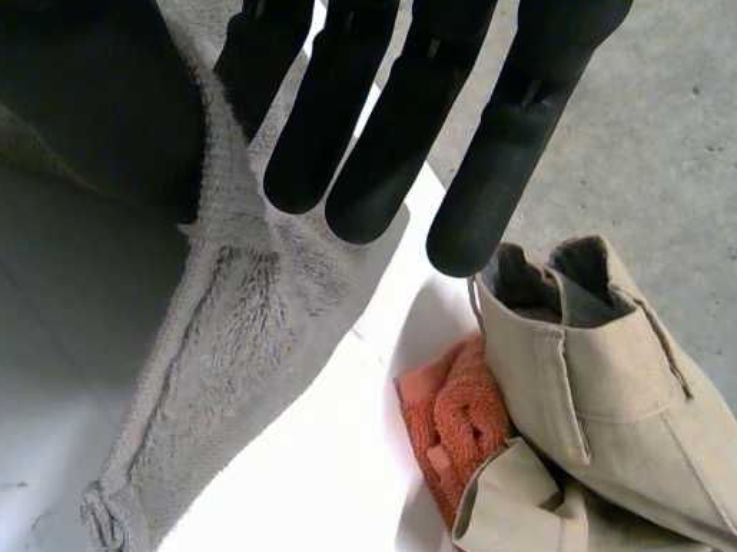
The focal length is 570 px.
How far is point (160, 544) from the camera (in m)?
0.15
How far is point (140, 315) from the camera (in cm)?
19.4
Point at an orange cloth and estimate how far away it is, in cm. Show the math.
Location: (457, 421)
Endpoints: (413, 448), (509, 415)
Size in the image = √((509 − 413)² + (448 − 415)²) = 102 px
Actual size ≈ 5.2 cm
Depth = focal length × actual size ÷ size in the image = 570 × 5.2 ÷ 102 = 29.1 cm
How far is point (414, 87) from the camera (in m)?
0.12
